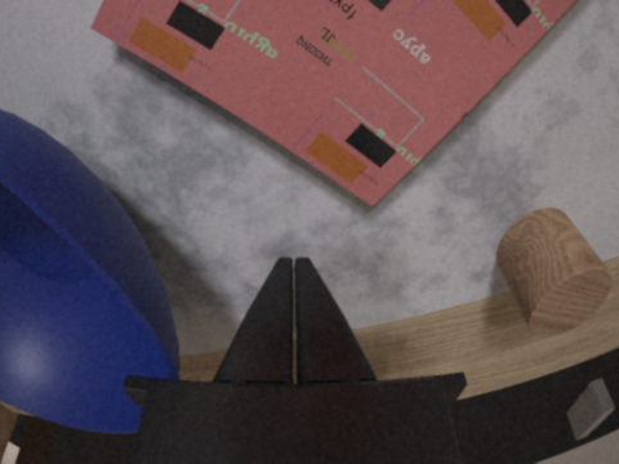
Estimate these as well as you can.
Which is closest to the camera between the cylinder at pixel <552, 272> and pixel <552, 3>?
Pixel <552, 3> is closest.
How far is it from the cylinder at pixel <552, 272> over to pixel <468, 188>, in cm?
Roughly 5.3cm.
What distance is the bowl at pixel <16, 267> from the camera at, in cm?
Roughly 17.4cm.
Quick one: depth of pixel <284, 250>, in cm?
Looks like 17.4cm.
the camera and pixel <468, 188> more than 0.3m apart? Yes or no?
no
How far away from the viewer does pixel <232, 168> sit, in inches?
5.8in, roughly.
